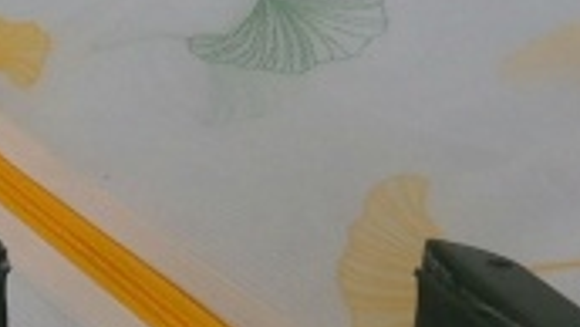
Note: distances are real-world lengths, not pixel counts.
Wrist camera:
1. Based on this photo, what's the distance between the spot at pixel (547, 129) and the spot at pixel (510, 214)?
Approx. 2.7cm
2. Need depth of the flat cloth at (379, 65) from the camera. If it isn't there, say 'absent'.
Approx. 19.7cm
